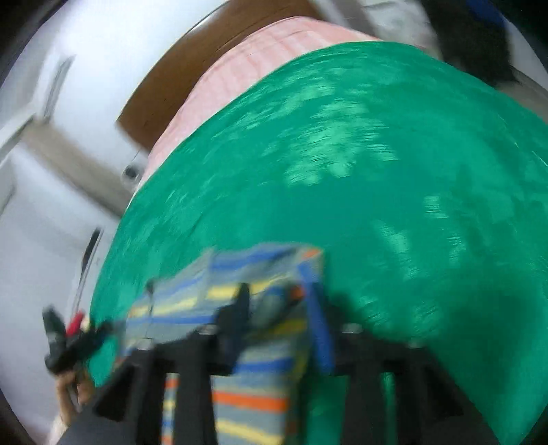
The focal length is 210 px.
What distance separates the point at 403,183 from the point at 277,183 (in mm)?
136

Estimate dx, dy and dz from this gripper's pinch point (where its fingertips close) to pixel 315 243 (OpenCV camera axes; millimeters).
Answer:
(30, -30, 34)

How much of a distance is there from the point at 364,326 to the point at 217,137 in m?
0.549

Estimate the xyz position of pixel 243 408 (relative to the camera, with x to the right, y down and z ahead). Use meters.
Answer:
(-0.023, 0.120, 0.109)

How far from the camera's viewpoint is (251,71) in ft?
2.731

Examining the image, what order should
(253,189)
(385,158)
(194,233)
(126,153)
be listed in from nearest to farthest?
(385,158) → (253,189) → (194,233) → (126,153)

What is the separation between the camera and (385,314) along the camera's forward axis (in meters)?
0.106

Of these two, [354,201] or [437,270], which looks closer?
[437,270]

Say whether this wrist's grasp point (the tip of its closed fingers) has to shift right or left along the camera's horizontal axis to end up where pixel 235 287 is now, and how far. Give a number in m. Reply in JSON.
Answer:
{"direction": "left", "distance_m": 0.039}

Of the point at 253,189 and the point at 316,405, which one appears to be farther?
the point at 253,189

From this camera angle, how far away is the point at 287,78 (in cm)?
45.8

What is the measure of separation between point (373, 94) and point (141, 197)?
0.991 metres

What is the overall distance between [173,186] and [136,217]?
32.4 cm

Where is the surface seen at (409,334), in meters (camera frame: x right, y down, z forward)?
(0.074, 0.055, 0.091)

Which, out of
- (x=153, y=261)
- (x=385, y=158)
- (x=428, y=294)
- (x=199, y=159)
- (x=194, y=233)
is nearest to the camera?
(x=428, y=294)

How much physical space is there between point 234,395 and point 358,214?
0.163 m

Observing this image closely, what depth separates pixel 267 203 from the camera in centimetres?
22.6

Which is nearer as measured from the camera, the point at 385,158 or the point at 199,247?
the point at 385,158

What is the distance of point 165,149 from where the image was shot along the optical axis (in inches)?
46.18

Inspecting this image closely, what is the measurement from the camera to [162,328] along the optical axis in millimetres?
228

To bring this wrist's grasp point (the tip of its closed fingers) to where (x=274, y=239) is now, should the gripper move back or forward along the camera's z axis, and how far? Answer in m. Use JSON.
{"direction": "forward", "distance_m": 0.063}

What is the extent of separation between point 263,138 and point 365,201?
23.6 centimetres

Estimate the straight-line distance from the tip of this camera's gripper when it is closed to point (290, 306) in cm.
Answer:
1.9

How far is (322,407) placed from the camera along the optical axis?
97mm

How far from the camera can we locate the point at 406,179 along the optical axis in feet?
0.439

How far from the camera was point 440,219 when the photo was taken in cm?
10.6

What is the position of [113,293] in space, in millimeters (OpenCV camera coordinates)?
(-492, 177, 482)
